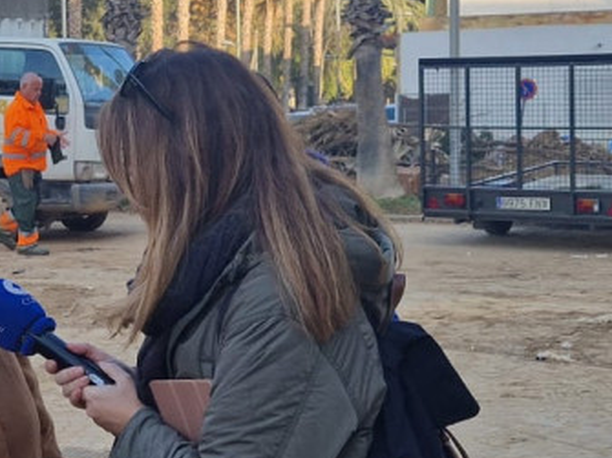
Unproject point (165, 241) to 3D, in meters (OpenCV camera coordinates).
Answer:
(-0.24, 0.02, 2.51)

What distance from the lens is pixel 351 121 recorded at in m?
30.8

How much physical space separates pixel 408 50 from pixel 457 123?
22926 mm

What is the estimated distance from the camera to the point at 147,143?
2.55 meters

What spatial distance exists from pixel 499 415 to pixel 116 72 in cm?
920

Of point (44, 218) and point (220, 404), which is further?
point (44, 218)

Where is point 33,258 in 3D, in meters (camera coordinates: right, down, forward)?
(-2.83, 0.30, 15.34)

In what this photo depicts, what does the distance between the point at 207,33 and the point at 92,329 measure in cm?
6436

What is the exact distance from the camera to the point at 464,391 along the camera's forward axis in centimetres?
264

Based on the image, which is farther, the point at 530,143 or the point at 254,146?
the point at 530,143

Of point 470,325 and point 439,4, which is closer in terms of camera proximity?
point 470,325

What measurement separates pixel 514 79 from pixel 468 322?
197 inches

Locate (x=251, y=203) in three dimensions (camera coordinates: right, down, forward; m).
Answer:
(-0.09, -0.04, 2.51)

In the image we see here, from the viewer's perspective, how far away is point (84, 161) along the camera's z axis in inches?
643

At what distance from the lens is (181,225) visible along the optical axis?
2.51 metres

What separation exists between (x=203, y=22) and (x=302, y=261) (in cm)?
7345

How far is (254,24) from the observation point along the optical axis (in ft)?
259

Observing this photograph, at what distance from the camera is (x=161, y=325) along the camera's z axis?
2.52m

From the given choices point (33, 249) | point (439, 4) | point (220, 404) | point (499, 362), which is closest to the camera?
point (220, 404)

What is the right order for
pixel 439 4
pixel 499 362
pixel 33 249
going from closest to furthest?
pixel 499 362
pixel 33 249
pixel 439 4

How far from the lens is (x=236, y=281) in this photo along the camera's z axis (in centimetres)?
246

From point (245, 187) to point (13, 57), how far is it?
14710mm

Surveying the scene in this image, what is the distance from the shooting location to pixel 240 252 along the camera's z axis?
2.46 m
